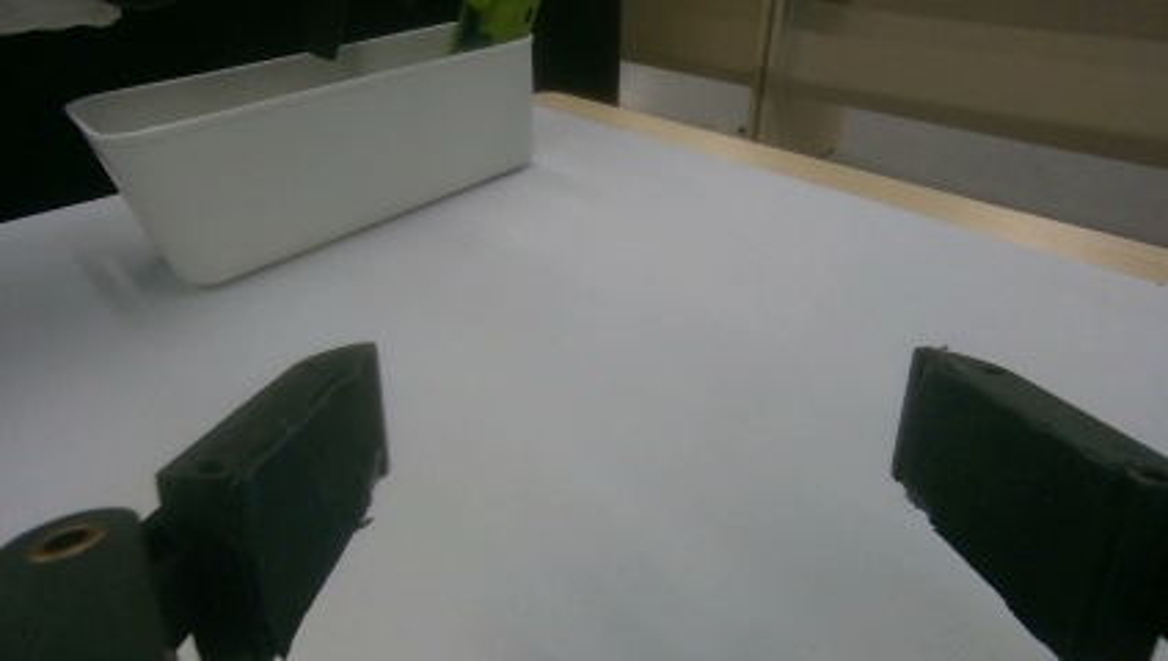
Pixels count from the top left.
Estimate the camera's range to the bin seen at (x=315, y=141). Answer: About 34.7 cm
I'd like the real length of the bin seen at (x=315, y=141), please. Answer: About 25.7 cm
